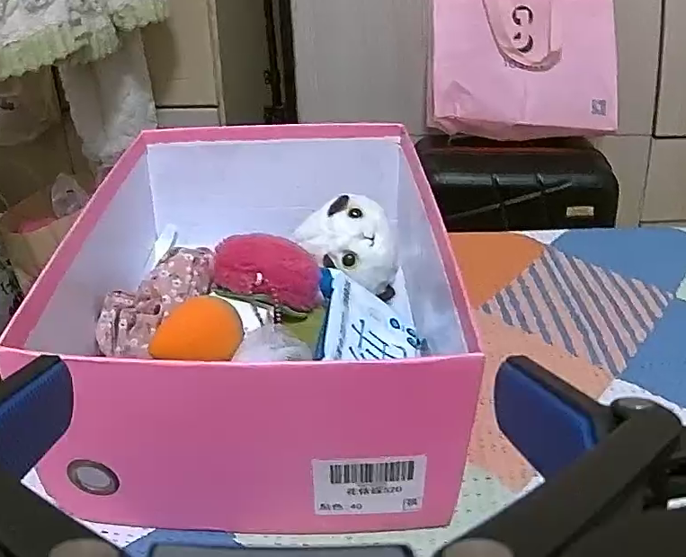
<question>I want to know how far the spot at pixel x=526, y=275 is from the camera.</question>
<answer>516 millimeters.</answer>
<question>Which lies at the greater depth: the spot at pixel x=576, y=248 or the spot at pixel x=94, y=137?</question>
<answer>The spot at pixel x=94, y=137.</answer>
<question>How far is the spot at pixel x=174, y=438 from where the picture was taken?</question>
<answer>276 millimeters.</answer>
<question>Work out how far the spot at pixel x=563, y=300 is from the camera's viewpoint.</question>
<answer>484 millimeters.</answer>
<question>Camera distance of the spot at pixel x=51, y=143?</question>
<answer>1342 millimeters.</answer>
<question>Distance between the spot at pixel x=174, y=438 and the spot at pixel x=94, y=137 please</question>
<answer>1102 millimeters.</answer>
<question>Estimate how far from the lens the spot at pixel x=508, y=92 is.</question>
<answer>1034 millimeters.</answer>
